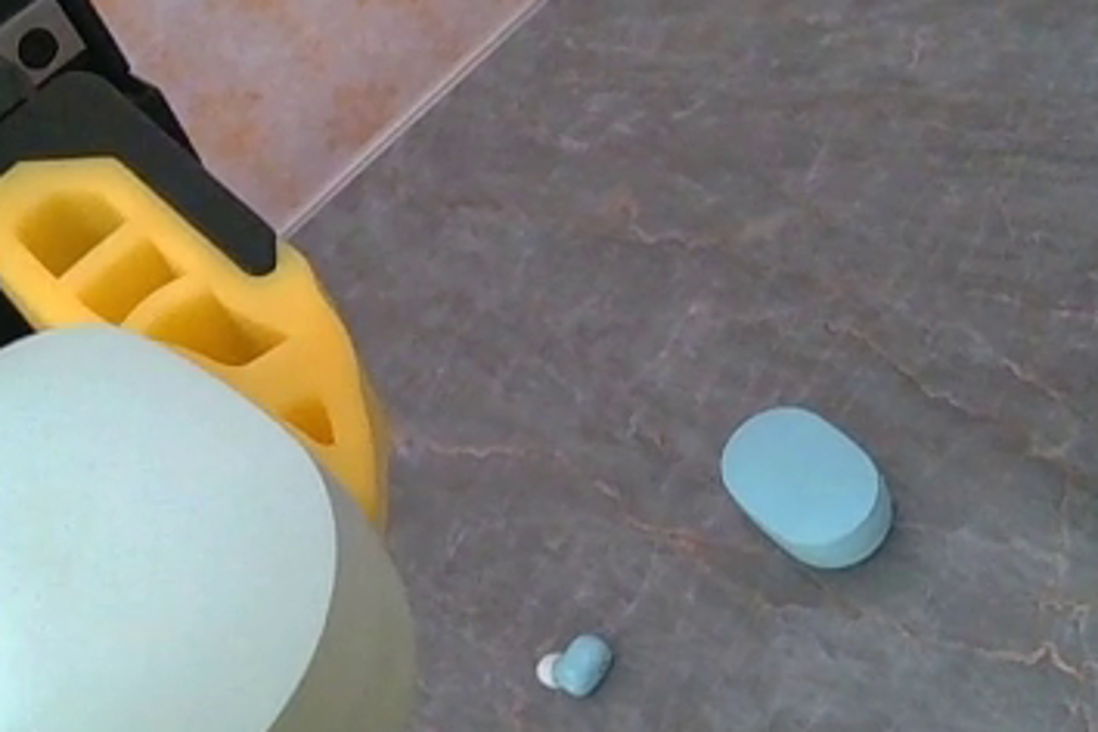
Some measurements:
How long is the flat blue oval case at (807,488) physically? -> 6 centimeters
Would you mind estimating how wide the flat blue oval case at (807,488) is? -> 4 centimeters
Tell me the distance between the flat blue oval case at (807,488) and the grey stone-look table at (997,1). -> 25 centimeters
